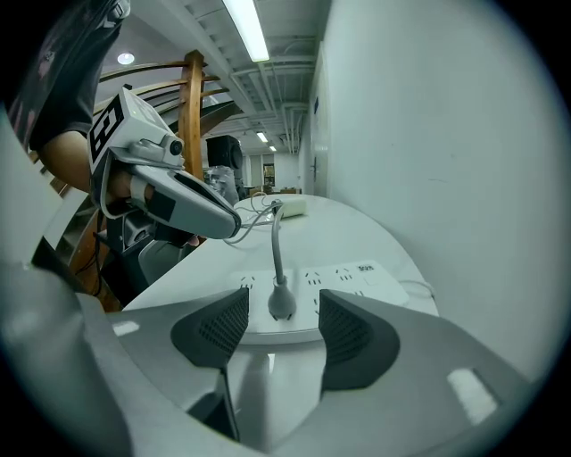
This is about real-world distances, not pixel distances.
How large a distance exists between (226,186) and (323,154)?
1.237 m

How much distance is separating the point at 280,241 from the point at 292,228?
0.080 meters

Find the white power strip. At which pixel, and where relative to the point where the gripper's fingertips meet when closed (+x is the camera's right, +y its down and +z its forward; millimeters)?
(360, 274), offset (110, 12, 56)

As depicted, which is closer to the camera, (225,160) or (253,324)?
(253,324)

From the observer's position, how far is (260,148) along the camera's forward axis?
12.351 ft

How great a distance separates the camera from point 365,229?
13.89 inches

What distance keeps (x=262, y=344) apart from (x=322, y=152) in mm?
1408

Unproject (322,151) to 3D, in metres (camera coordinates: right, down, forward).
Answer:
(0.366, -0.717, 1.182)

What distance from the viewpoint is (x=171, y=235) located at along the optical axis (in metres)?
0.120

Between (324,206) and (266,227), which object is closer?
(266,227)

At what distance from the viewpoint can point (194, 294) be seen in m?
0.164

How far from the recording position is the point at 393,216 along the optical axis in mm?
317

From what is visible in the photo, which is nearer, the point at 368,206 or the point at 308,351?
the point at 308,351

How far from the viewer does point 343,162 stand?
690 mm

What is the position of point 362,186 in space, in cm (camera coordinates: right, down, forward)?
(31.9, -15.8, 49.7)

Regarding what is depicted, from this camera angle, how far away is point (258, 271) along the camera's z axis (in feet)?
0.598

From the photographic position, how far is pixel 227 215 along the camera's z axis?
106 mm

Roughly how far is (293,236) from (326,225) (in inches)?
4.95
